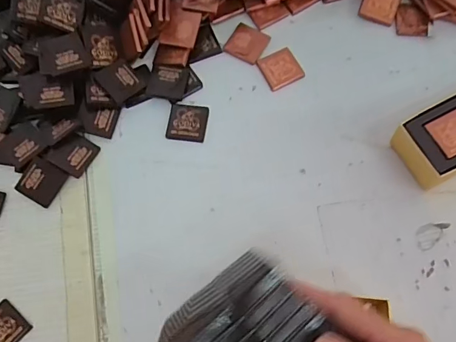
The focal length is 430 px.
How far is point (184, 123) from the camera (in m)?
0.381
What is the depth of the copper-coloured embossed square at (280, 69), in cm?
39.4
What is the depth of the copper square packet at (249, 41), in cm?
40.2
